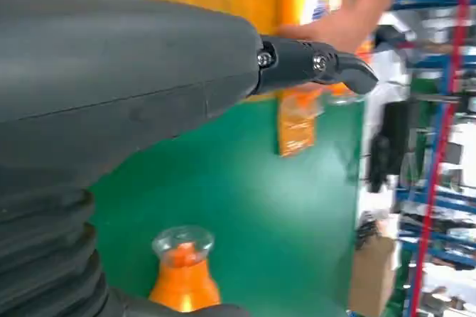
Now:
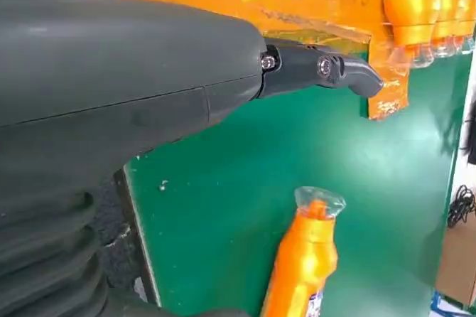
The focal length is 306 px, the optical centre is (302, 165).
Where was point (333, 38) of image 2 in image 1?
hidden
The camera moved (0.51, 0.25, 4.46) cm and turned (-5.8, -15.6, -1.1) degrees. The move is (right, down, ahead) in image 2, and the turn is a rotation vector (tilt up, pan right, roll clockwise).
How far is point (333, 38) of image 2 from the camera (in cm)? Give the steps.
In image 1: hidden, so can't triangulate
Depth by eye ≈ 37.2 cm
